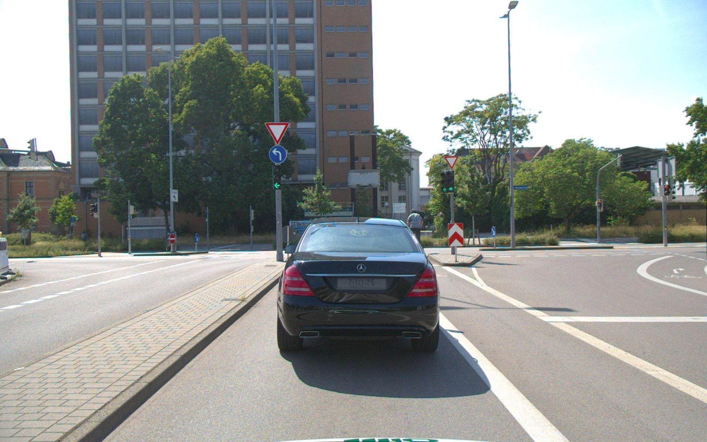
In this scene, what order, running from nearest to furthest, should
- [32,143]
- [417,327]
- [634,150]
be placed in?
1. [417,327]
2. [32,143]
3. [634,150]

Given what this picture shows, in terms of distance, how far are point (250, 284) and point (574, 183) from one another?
40.6 meters

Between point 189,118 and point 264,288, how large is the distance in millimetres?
46889

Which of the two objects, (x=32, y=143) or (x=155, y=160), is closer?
(x=32, y=143)

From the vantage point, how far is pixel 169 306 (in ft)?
31.6

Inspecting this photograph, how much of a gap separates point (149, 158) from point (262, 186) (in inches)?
428

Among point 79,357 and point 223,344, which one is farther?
point 223,344

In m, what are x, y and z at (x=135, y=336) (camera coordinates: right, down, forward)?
(-2.69, 1.36, 7.14)

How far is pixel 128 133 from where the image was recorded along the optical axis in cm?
5795

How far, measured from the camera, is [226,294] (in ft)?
36.7

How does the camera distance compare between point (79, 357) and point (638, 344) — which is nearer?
point (79, 357)

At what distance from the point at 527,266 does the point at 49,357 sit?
15.9m

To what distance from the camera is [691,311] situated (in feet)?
33.0

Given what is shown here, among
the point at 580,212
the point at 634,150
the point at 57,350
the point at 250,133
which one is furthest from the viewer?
the point at 634,150

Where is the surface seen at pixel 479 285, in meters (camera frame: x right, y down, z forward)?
(2.84, 1.53, 14.09)

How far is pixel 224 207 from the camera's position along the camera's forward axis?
57375 millimetres

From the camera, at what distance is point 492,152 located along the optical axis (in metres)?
77.9

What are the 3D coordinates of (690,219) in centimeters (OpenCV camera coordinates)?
(3527, 22, 6319)

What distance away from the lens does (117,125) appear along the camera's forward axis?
56.5 meters

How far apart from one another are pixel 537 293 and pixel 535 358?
609 centimetres

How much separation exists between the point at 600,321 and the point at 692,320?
1.49 metres

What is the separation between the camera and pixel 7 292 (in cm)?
1437

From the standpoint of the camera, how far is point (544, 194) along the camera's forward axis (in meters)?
50.4
